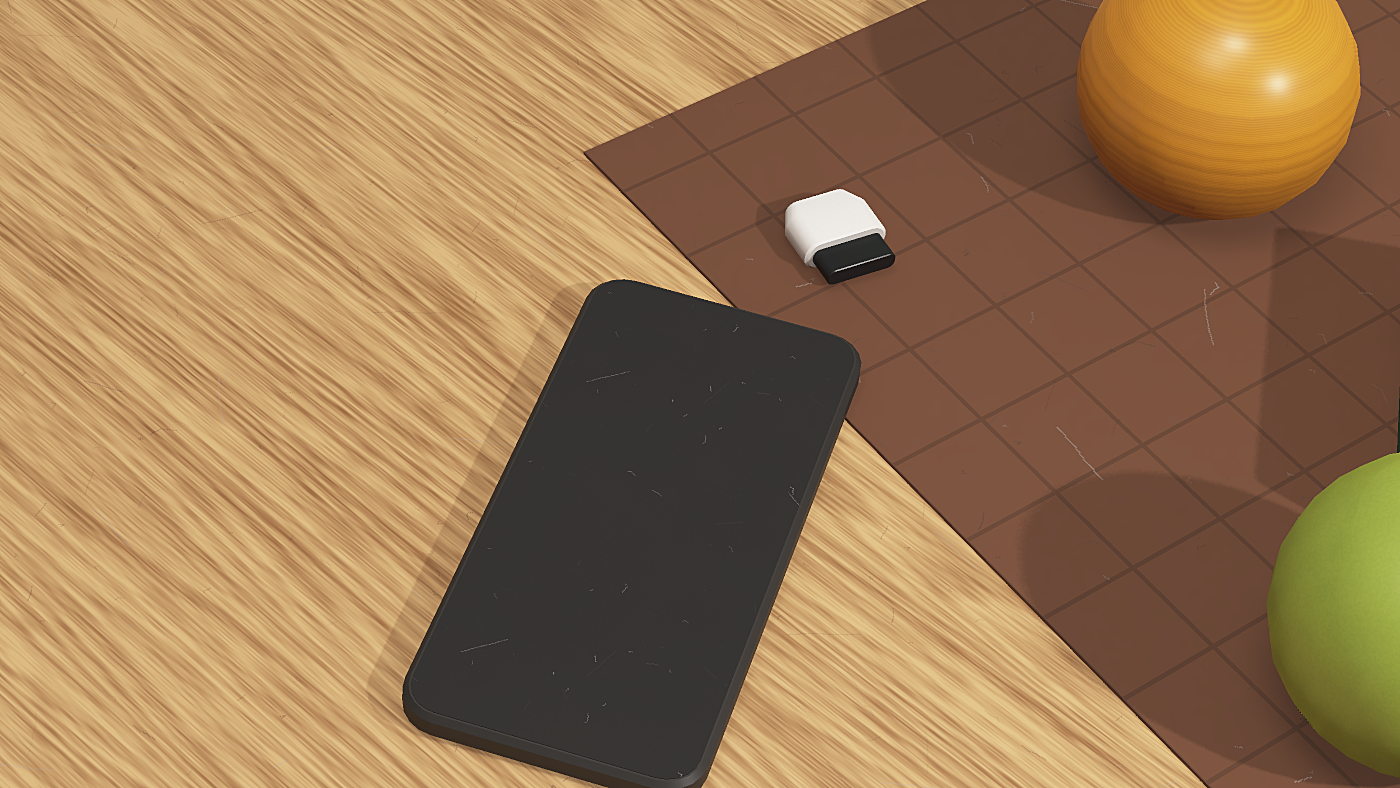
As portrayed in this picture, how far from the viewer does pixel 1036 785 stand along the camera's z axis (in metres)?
0.784

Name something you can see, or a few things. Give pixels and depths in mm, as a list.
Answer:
- phone [635, 540]: 816 mm

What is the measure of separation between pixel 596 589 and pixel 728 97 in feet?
0.648

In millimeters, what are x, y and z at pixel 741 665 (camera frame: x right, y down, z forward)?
(10, 66, 792)

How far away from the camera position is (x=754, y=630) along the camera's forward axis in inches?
31.48

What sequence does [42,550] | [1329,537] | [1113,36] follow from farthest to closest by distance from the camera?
[1113,36] > [42,550] > [1329,537]

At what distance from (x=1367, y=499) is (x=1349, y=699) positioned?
0.155 feet

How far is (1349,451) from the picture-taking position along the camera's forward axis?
2.839 feet

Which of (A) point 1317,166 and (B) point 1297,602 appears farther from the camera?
(A) point 1317,166

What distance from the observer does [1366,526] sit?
29.76 inches

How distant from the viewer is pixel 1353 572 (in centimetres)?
75.2

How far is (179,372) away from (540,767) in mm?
160

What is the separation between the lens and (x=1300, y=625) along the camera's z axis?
76.2 centimetres

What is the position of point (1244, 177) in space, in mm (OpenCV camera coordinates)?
(148, -59, 882)

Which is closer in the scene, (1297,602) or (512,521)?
(1297,602)

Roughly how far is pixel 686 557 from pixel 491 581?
0.050 m

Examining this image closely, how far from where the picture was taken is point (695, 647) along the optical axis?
0.794m

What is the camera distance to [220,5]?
95.8cm
